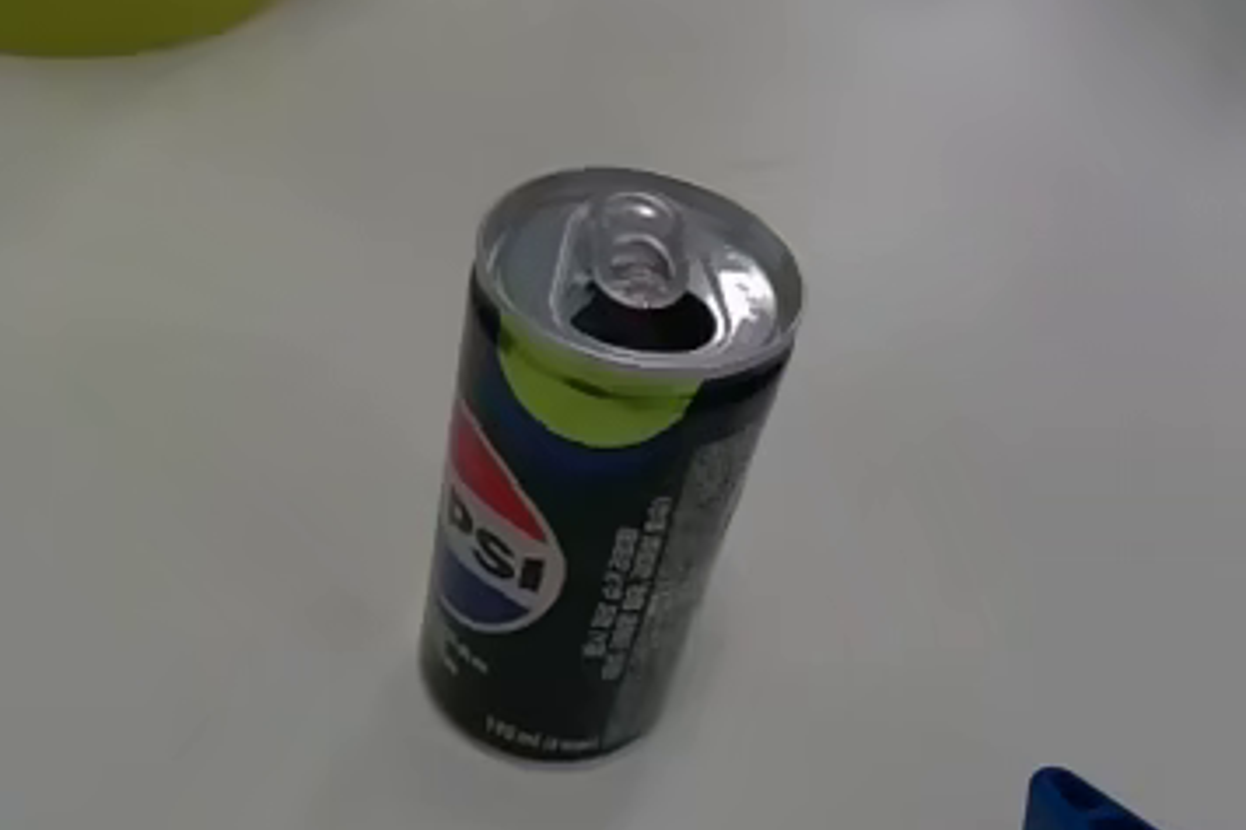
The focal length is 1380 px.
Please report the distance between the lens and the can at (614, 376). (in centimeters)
about 19.9 cm
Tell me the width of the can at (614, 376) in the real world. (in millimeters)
about 48 mm
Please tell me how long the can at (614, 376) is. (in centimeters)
about 11.2 cm
